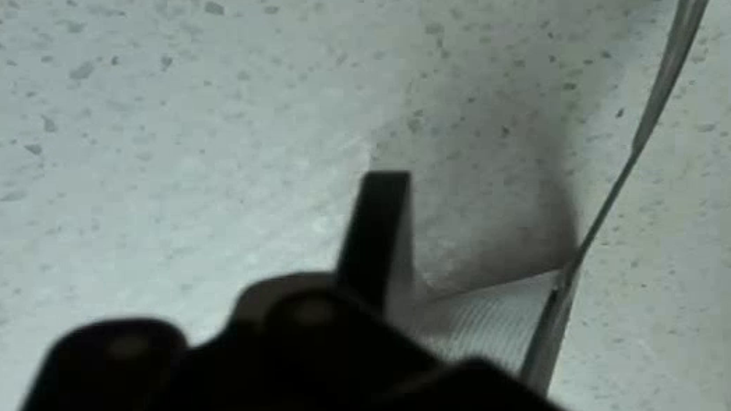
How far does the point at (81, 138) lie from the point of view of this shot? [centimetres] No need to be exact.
Around 28 centimetres.
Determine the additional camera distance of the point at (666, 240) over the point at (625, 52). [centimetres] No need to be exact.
The gap is 7 centimetres.
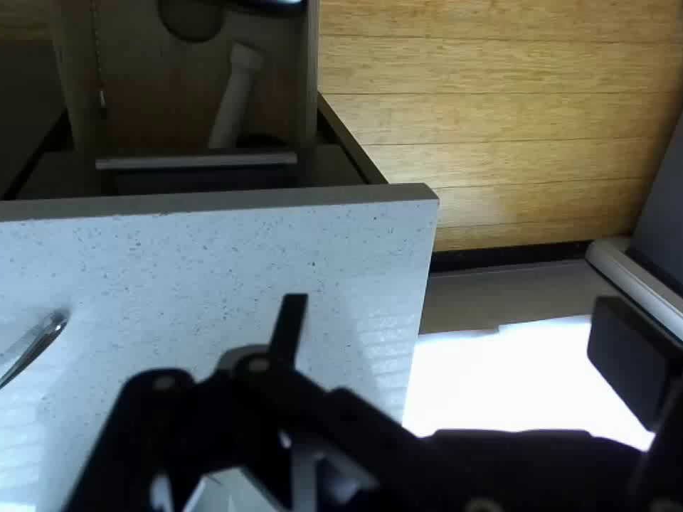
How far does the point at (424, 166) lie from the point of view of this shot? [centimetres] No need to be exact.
Around 147 centimetres.
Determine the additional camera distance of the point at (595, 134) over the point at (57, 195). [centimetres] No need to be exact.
The gap is 109 centimetres.
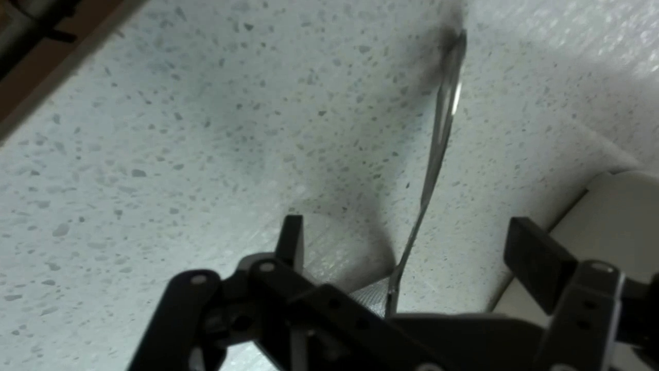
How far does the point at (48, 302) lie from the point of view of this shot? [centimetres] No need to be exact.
Around 16 centimetres.
